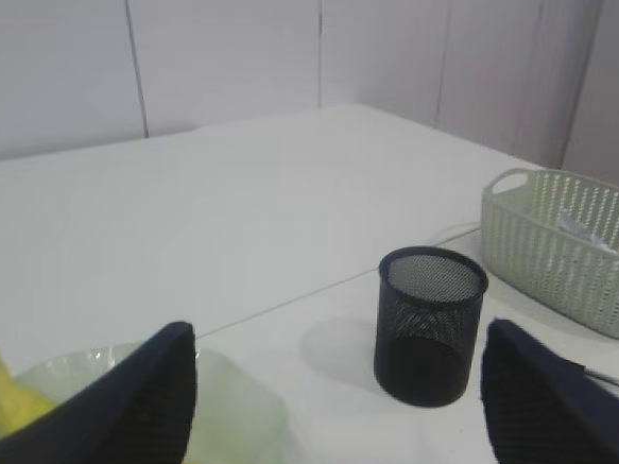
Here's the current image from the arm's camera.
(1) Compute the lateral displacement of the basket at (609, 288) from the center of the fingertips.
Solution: 9.7 in right
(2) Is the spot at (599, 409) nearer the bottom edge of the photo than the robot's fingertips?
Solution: yes
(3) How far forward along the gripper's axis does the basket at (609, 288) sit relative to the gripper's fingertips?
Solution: 12.5 in
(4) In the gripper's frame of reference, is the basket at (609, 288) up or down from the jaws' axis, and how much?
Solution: 6.0 in down
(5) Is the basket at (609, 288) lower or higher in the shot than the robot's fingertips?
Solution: higher
